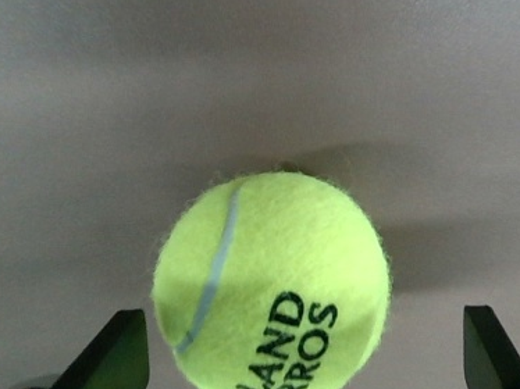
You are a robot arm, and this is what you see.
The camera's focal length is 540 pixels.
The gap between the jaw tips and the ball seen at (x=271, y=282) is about 3.7cm.
